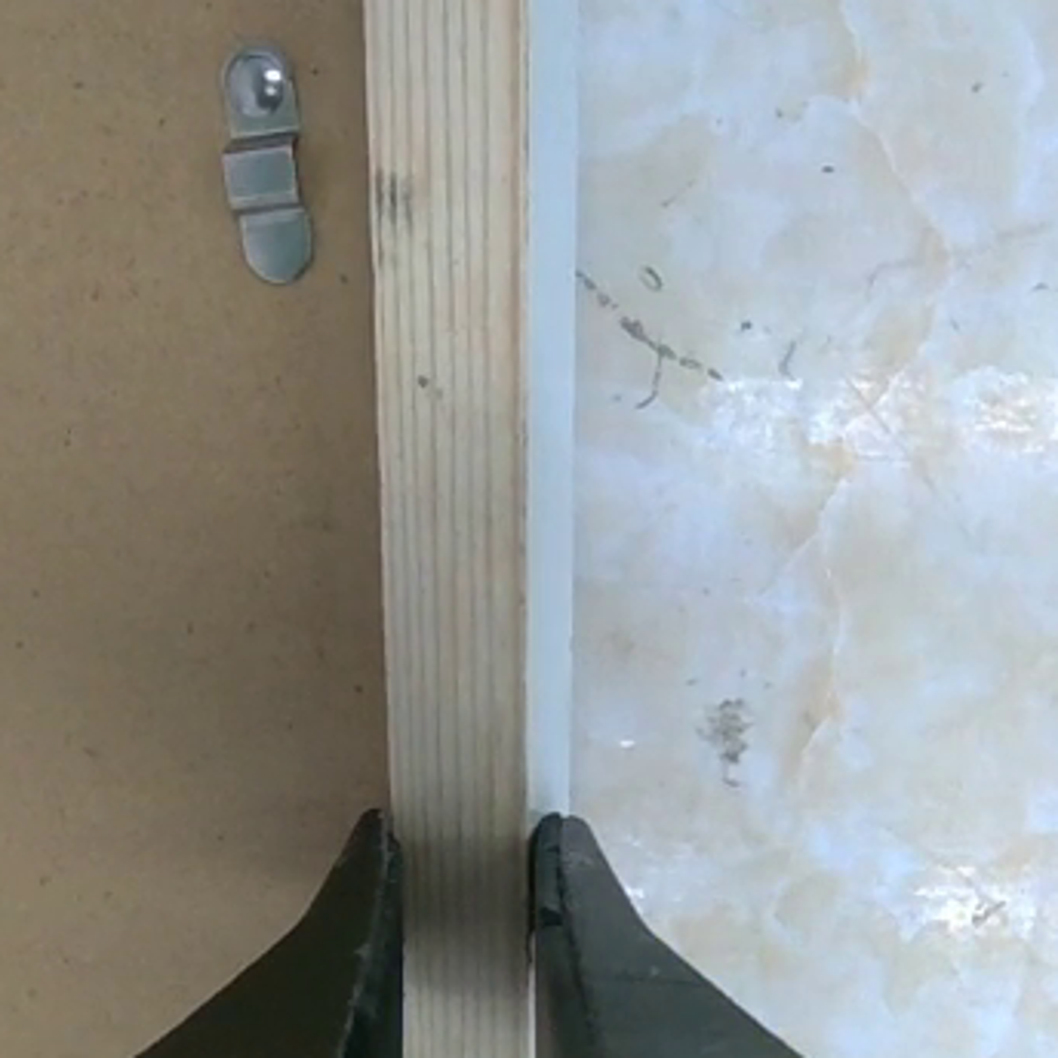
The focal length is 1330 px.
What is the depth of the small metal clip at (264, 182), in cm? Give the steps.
True size ≈ 2.3 cm
Endpoints: (251, 47), (275, 280)
Size in the image = √((275 − 251)² + (280 − 47)²) = 234 px
Distance = focal length × true size ÷ size in the image = 1330 × 2.3 ÷ 234 = 13.1 cm
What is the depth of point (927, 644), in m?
0.216
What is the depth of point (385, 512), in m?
0.136
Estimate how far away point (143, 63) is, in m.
0.138
